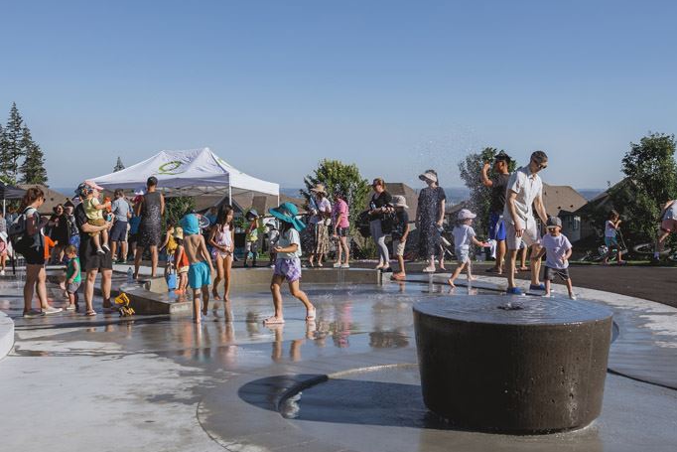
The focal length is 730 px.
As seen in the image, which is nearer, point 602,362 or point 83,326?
point 602,362

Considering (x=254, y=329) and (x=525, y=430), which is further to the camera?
(x=254, y=329)

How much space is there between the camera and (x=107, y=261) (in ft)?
35.9

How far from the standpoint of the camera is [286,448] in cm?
451

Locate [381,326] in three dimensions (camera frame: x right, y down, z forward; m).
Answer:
(0.57, 1.31, 9.72)

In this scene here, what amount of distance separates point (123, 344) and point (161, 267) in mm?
10481

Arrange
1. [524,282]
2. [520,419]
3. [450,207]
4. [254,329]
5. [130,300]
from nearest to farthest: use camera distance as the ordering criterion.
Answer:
[520,419]
[254,329]
[130,300]
[524,282]
[450,207]

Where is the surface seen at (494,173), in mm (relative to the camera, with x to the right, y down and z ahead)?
(2553, -866, 11883)

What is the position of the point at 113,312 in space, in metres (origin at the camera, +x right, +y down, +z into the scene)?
(-3.44, 1.31, 11.18)

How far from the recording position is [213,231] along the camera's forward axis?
36.9 feet

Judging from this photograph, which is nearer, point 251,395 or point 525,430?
point 525,430

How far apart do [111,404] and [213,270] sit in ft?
21.9

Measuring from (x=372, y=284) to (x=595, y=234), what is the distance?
6428cm

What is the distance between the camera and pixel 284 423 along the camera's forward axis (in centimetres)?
507

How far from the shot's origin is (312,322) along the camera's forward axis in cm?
982

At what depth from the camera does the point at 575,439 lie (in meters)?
4.91

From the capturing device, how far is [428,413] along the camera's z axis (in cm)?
547

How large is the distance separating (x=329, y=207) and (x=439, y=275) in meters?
3.58

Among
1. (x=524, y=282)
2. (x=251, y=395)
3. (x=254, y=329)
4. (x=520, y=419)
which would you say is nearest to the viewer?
(x=520, y=419)

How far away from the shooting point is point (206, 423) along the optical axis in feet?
16.5

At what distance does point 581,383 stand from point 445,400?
2.99 ft

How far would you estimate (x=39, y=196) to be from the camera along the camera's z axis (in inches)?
415

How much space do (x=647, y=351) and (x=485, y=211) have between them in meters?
48.7
